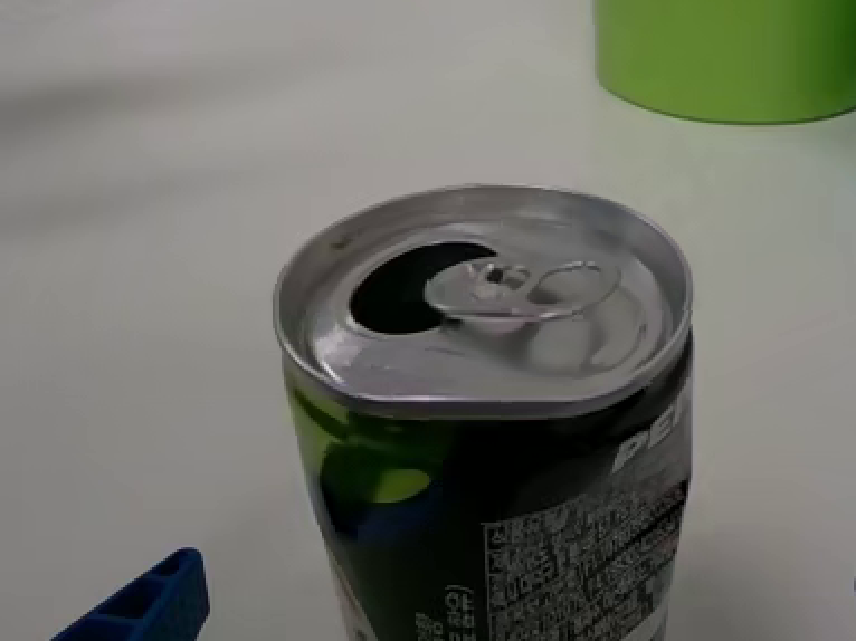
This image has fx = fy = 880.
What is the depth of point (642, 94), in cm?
41.9
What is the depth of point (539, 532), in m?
0.101
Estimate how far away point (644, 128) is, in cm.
40.5
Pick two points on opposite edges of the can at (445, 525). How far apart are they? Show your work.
Actual span ≈ 5.0 cm
Opposite edges: (318, 525), (680, 525)
Span in the image = 680 - 318 = 362 px
